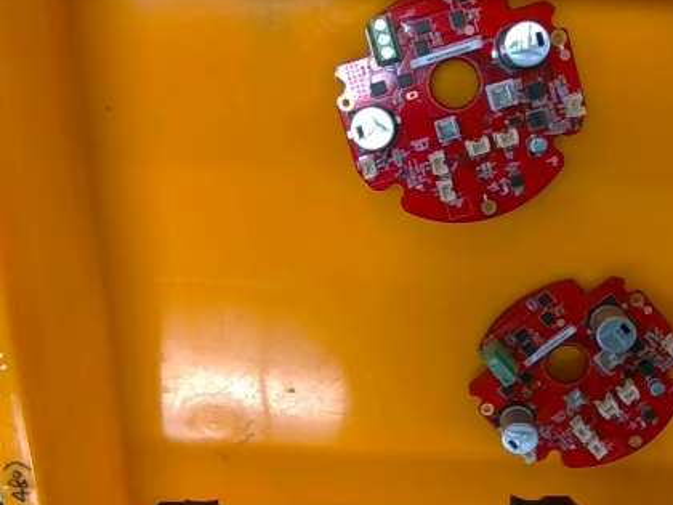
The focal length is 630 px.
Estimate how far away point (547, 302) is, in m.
0.277
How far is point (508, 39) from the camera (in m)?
0.222
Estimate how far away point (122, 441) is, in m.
0.310
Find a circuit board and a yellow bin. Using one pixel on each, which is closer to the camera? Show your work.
Circuit board: at (527, 79), depth ≈ 23.7 cm
Yellow bin: at (188, 246), depth ≈ 27.5 cm
Compare the depths: 23.7 < 27.5
Answer: circuit board
